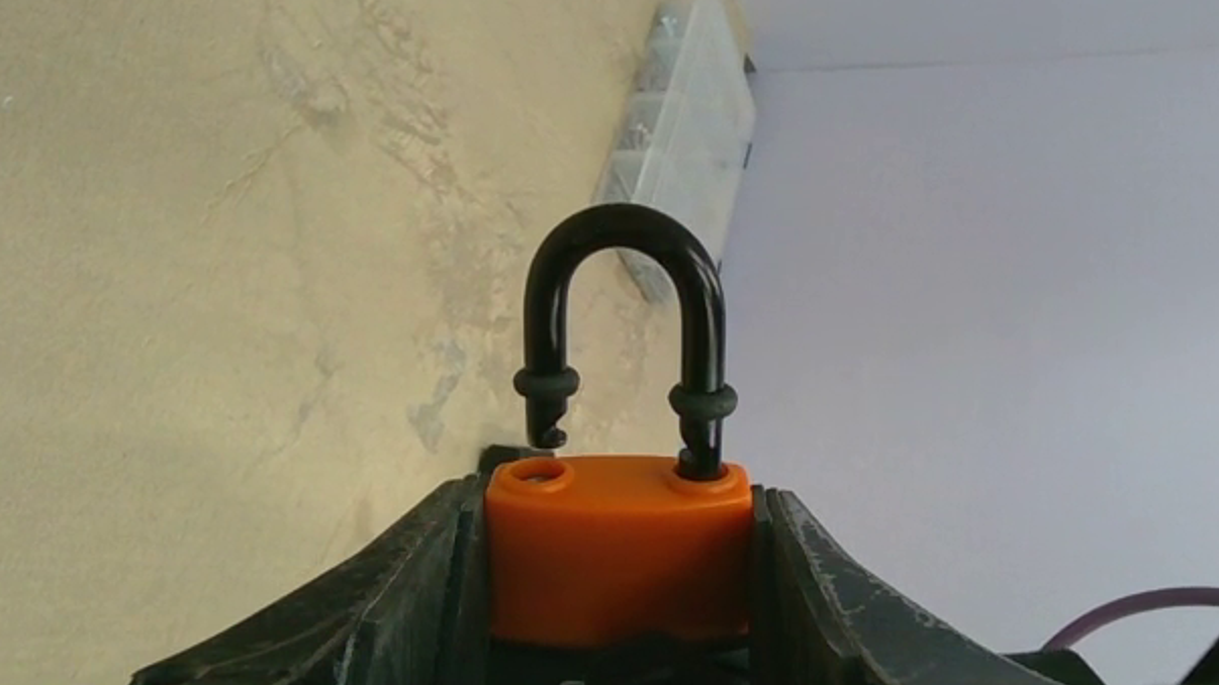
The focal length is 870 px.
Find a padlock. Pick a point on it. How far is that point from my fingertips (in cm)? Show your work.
Where the fingertips would meet: pixel (623, 506), depth ≈ 14.8 cm
Padlock: pixel (617, 532), depth ≈ 12.7 cm
Ahead = object depth - fingertip depth = 12.7 - 14.8 = -2.1 cm
Right of the fingertips ≈ 0.0 cm
Down from the fingertips ≈ 0.0 cm
Distance = √(ahead² + right² + down²) = √((-2.1)² + 0.0² + 0.0²) = 2.1 cm
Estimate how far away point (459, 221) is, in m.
0.443
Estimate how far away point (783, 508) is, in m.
0.126
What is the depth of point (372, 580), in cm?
9.6
